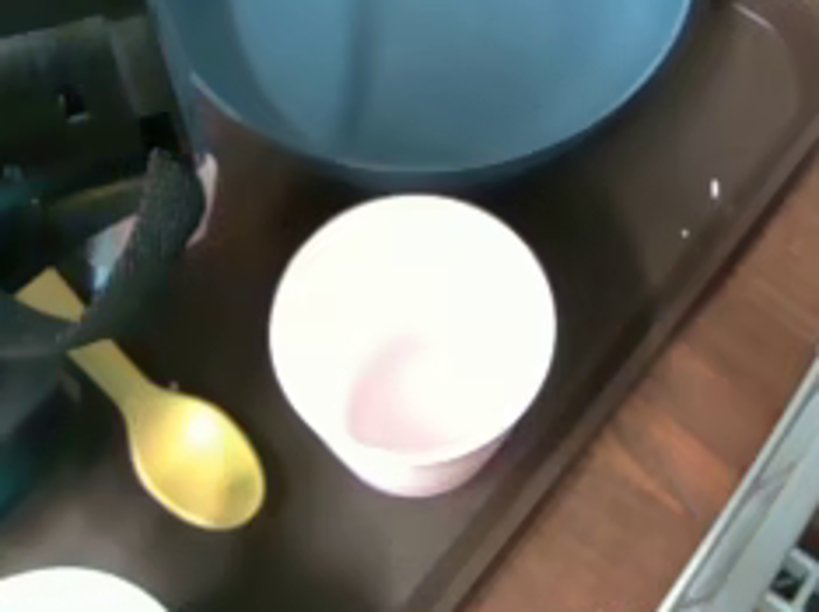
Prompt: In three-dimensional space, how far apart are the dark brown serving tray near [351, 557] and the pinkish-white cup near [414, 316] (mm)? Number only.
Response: 98

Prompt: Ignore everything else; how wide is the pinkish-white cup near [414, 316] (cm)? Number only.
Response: 7.6

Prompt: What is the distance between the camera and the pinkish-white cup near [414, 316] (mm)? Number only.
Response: 307

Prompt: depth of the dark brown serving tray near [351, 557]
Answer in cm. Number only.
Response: 35.8

